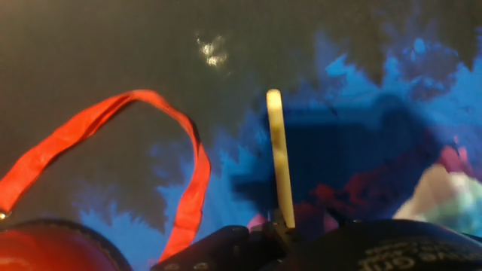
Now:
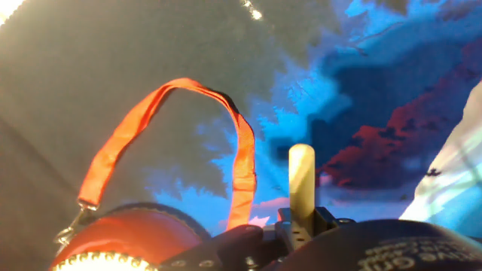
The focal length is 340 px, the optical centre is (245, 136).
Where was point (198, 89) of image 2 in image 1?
[163, 107]
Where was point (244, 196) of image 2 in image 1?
[183, 235]
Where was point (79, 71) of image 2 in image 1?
[33, 57]
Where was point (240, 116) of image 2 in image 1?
[201, 146]
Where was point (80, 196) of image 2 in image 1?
out of view
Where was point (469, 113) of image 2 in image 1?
[419, 193]
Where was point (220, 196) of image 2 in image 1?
[156, 229]
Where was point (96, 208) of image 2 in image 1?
[6, 217]
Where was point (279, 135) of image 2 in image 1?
[239, 174]
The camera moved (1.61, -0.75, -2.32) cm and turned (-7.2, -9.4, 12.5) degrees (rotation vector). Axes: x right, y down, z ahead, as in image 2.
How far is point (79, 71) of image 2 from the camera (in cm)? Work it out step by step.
Same point in image 1: (33, 57)
Lens distortion: small
Corrected for the turn = (33, 57) rotated by (7.2, 9.4, -12.5) degrees = (84, 60)
Parallax in y = 60 − 71 = -11 px
Pixels from centre = 60 − 136 = -76 px
Depth = (focal length × move down − pixels from centre × move ahead) ÷ parallax = (340 × (-0.75) − (-76) × (-2.32)) ÷ (-11) = (-255 − 176.32) ÷ (-11) = -431.32 ÷ (-11) = 39.2 cm
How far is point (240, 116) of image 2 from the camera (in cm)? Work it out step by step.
Same point in image 1: (201, 146)
Lens distortion: small
Corrected for the turn = (201, 146) rotated by (7.2, 9.4, -12.5) degrees = (255, 107)
Parallax in x = 255 − 240 = 15 px
Pixels from centre = 255 − 245 = 10 px
Depth = (focal length × move right − pixels from centre × move ahead) ÷ parallax = (340 × 1.61 − 10 × (-2.32)) ÷ 15 = (547.4 − (-23.2)) ÷ 15 = 570.6 ÷ 15 = 38.0 cm
